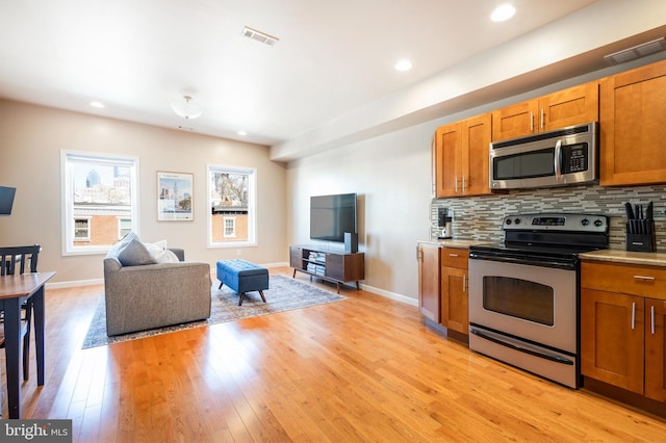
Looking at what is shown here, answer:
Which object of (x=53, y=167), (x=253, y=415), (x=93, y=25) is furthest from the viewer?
(x=53, y=167)

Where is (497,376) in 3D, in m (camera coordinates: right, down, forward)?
(1.25, 1.17, 2.31)

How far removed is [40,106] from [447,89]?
19.8 ft

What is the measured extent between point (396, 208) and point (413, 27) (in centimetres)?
240

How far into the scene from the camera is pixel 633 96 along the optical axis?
82.0 inches

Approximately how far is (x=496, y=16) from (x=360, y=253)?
11.3 ft

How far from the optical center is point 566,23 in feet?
7.97

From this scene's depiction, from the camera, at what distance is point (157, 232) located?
580cm

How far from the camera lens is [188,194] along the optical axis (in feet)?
20.2

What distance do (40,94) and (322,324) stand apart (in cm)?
502

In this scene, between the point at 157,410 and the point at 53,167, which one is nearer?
the point at 157,410

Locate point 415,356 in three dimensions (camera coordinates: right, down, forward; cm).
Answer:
(71, 116, 264)

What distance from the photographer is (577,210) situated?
8.67 feet

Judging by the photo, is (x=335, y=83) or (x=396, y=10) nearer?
(x=396, y=10)

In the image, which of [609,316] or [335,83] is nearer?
[609,316]

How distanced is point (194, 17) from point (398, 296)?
3.98 metres

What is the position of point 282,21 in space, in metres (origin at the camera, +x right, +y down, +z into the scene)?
(-0.43, -1.71, 2.61)

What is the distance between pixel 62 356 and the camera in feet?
8.59

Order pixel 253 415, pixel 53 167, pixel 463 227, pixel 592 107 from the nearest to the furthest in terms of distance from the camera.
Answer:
pixel 253 415, pixel 592 107, pixel 463 227, pixel 53 167

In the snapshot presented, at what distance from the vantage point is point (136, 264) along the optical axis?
3.20 meters

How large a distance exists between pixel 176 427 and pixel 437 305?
7.84ft

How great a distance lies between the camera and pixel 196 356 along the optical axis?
265cm

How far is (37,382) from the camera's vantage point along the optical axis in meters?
2.15
